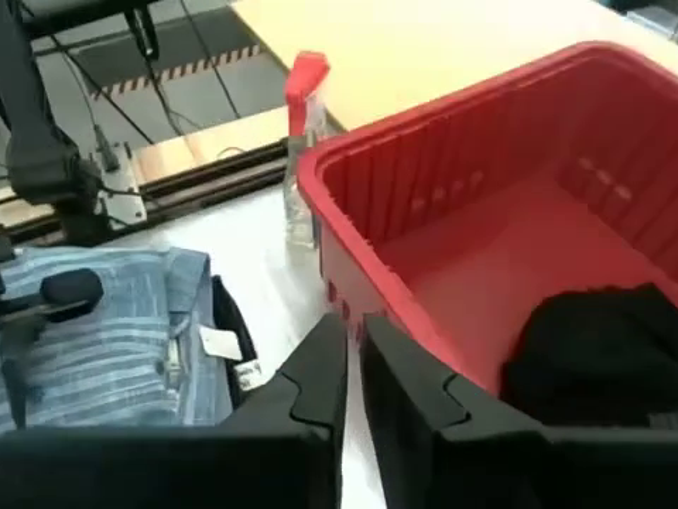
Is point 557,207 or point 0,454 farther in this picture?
point 557,207

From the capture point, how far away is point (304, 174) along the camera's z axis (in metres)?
0.43

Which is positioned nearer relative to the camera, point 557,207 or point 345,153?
point 345,153

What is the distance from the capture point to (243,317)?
1.915 feet

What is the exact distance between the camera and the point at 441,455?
2.45 inches

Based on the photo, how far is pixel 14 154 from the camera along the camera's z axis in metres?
0.49

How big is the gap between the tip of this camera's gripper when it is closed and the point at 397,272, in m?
0.47

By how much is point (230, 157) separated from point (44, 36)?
39.6cm

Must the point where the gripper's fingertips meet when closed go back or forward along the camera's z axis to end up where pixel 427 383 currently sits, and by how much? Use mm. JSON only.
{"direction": "back", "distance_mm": 38}

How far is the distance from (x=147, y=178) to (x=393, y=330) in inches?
27.42

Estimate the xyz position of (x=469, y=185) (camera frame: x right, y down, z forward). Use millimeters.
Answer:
(171, -90, 616)

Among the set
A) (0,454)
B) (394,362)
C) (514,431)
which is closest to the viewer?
(0,454)

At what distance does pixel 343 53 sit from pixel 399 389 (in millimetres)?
984

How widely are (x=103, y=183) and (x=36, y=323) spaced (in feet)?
1.24

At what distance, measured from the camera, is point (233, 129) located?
2.585 feet

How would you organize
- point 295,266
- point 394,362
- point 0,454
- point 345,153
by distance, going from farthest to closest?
point 295,266, point 345,153, point 394,362, point 0,454

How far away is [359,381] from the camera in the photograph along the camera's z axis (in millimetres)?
543

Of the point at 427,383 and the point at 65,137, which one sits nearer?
the point at 427,383

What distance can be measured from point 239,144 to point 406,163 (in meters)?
0.36

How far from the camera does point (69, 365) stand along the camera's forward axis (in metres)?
0.35

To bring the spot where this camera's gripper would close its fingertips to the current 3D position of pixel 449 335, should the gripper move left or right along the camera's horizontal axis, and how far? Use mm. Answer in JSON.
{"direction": "right", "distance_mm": 124}

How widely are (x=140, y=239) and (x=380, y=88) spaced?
0.53 m

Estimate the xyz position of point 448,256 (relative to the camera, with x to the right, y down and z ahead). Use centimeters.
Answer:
(14.0, 0.3, 60.0)

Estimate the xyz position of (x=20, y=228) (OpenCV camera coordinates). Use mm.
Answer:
(-452, -37, 616)

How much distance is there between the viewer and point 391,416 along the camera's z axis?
0.276ft

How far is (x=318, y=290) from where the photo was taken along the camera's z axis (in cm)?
61.7

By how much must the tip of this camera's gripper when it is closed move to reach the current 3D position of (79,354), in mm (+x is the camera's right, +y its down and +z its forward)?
(-217, 63, 251)
